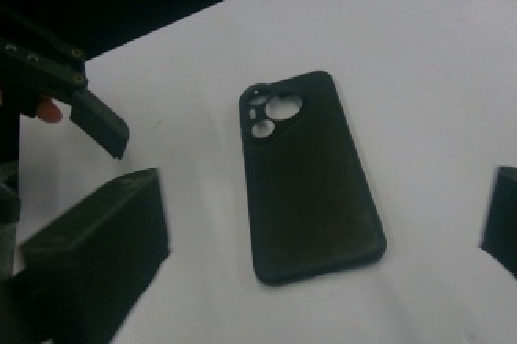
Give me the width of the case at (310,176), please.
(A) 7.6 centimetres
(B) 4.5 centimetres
(A)
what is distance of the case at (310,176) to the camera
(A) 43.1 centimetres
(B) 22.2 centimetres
(B)
